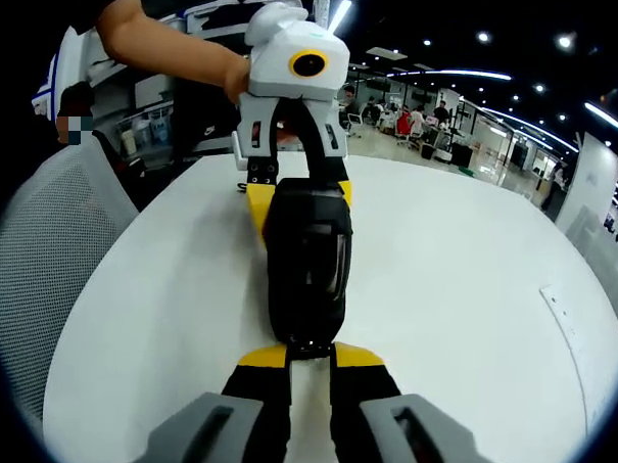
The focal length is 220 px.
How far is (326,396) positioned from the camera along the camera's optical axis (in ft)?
0.326

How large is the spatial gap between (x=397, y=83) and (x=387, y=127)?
4.759ft

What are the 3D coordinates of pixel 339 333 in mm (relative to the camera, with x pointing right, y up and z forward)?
(21, -70, 136)

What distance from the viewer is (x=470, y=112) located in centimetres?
372.0

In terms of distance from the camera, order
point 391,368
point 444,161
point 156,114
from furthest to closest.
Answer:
1. point 444,161
2. point 156,114
3. point 391,368

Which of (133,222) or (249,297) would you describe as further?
(133,222)

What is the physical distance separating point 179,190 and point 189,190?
23 millimetres

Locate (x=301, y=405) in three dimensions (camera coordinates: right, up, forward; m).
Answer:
(-0.005, -0.099, 0.094)

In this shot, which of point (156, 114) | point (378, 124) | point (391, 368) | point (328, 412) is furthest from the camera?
point (378, 124)

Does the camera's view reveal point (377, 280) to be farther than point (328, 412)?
Yes

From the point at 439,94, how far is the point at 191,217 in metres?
6.240

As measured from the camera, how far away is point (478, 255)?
0.215 metres

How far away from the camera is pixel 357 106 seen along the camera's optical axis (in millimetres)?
4142

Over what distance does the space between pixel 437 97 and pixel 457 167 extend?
2.410m

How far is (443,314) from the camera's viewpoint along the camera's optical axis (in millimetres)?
147

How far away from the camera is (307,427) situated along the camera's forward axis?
0.082 metres

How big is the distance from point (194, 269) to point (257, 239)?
7.1 cm

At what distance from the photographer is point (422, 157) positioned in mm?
3439

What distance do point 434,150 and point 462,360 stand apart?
437.5 cm

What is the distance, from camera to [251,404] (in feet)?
0.169

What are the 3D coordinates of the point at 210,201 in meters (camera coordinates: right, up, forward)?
(-0.136, 0.042, 0.276)

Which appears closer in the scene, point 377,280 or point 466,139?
point 377,280

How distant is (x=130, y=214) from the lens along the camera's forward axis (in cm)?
24.3
